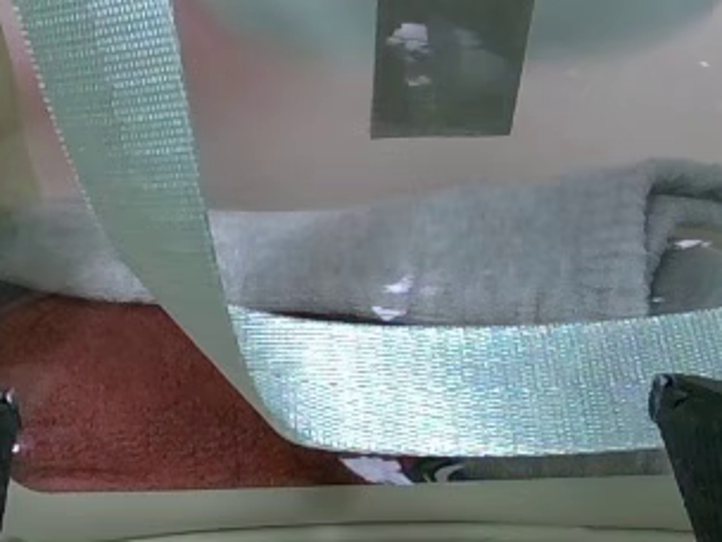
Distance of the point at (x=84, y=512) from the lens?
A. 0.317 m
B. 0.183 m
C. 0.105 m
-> B
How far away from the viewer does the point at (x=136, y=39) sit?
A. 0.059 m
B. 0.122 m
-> B
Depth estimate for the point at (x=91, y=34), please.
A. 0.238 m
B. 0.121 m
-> B
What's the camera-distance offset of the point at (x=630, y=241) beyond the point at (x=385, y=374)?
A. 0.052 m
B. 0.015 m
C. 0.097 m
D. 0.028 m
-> D
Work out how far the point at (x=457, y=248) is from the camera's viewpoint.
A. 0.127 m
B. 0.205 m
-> B
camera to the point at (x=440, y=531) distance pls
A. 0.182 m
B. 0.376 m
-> A
